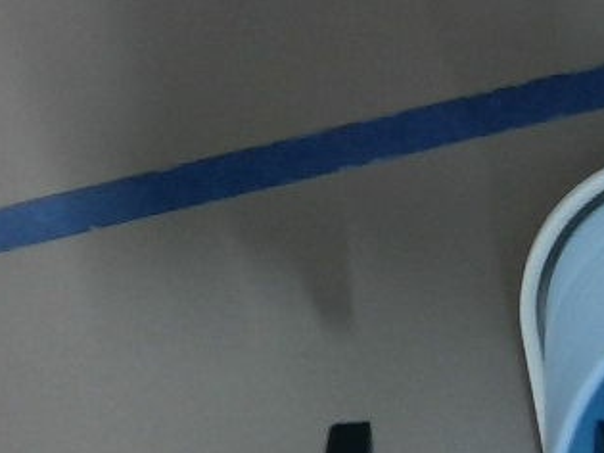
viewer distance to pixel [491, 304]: 205 mm
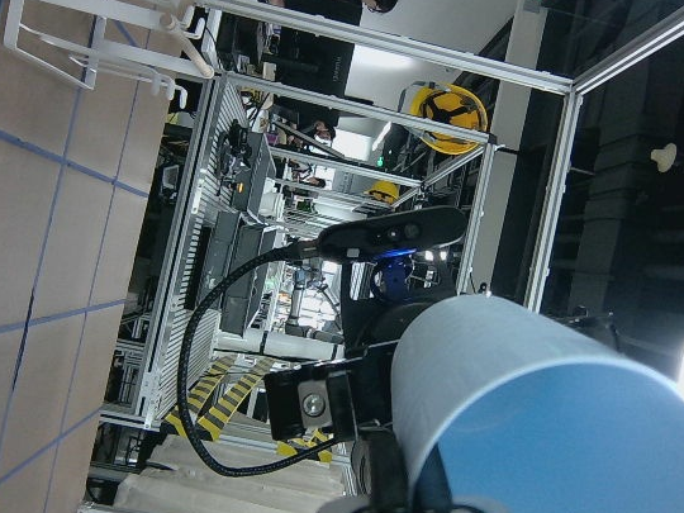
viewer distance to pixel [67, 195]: 899 mm
